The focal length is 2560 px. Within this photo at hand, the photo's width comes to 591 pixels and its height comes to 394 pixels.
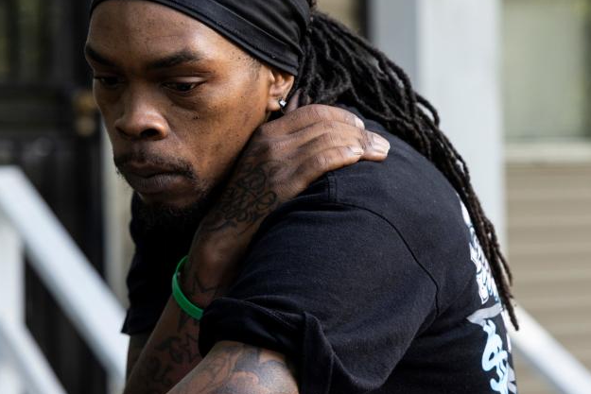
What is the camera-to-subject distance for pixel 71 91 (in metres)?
10.2

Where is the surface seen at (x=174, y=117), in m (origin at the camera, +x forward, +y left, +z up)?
(3.36, 0.16, 0.10)

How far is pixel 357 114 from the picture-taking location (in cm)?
362

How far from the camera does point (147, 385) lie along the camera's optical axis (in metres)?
3.84

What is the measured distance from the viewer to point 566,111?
41.6ft

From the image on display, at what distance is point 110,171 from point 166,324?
262 inches

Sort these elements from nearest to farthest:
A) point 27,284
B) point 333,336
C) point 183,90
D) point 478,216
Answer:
point 333,336
point 183,90
point 478,216
point 27,284

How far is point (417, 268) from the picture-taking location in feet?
9.92

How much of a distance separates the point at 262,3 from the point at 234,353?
2.24ft

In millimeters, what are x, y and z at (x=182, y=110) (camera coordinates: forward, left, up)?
(3347, 149, 114)

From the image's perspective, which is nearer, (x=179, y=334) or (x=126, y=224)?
(x=179, y=334)

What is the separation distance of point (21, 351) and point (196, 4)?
3.95 m

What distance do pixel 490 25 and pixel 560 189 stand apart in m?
3.36

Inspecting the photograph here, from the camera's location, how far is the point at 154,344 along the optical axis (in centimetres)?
371

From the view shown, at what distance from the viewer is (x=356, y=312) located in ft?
9.40

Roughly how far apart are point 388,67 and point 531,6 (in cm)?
867

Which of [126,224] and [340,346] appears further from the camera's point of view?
[126,224]

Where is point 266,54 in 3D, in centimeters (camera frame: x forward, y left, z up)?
(341, 4, 19)

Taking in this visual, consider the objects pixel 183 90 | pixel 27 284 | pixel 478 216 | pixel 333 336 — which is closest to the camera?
pixel 333 336

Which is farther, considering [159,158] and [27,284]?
[27,284]

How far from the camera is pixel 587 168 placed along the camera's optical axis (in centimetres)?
1236

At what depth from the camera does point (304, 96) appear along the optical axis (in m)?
3.63

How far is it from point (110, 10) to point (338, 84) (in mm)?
527
